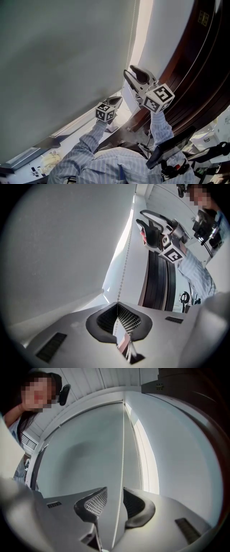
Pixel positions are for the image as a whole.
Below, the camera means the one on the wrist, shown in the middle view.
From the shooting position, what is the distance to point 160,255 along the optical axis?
14.6 centimetres

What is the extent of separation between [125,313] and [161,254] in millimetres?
192

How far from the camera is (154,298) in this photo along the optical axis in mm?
256

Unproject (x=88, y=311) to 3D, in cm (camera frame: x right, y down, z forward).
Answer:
(-3.9, 5.2, 6.5)

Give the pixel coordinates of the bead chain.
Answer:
[125, 261]

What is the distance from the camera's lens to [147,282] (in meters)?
0.258

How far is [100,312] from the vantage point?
0.067 m

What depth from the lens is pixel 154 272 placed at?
0.268m

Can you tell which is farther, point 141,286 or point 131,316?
point 141,286

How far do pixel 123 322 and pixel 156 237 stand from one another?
0.240 metres

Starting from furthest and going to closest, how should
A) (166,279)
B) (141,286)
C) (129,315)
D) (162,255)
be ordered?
1. (166,279)
2. (141,286)
3. (162,255)
4. (129,315)

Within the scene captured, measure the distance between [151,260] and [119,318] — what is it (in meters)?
0.314

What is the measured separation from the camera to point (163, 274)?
38.1 centimetres

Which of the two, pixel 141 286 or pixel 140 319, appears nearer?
pixel 140 319

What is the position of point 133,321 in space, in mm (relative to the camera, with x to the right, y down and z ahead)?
(25, 66, 62)

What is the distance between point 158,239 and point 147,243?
0.127 ft

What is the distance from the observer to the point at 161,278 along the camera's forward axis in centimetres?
37.1

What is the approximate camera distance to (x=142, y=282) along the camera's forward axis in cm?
20.2
